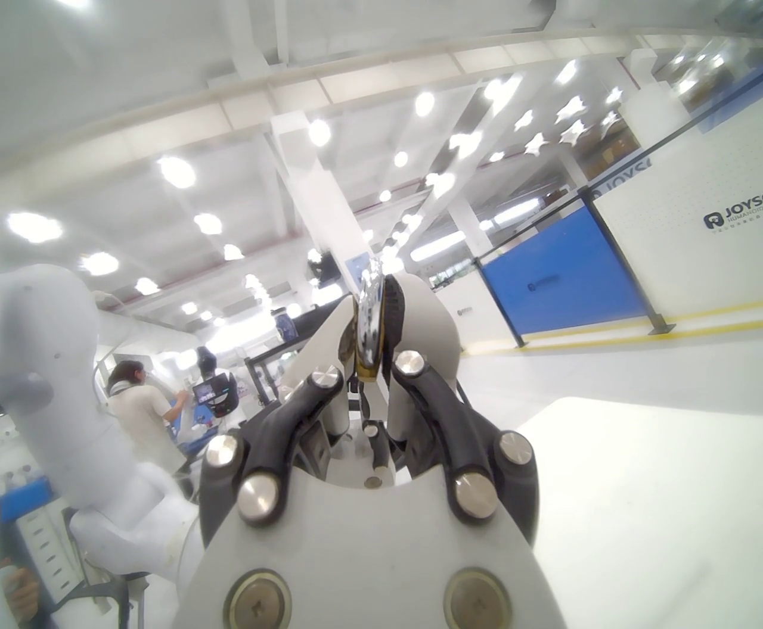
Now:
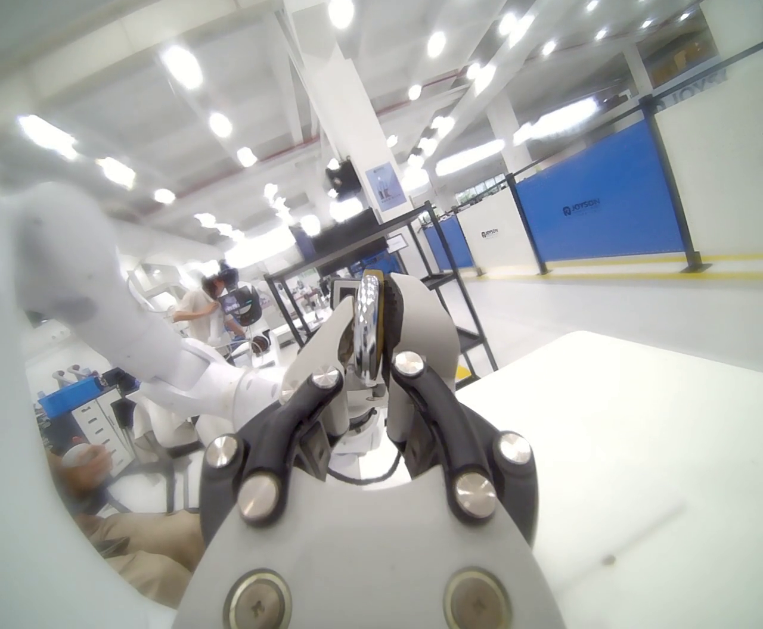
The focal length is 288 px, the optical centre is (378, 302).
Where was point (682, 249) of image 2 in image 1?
[644, 313]
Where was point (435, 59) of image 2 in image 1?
[401, 169]
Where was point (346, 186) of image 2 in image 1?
[327, 274]
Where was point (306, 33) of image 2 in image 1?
[291, 149]
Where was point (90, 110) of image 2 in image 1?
[84, 207]
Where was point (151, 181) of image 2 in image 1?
[135, 273]
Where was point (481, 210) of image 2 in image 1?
[454, 291]
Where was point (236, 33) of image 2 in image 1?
[230, 148]
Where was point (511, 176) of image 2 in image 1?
[477, 260]
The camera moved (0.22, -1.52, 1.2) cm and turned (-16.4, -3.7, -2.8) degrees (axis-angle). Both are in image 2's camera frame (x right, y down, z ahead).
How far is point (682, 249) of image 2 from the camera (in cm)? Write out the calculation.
Same point in image 1: (644, 313)
Lens distortion: too large to triangulate
Depth: about 183.3 cm
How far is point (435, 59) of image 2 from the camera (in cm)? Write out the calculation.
Same point in image 1: (401, 169)
Lens distortion: too large to triangulate
Depth: about 427.3 cm
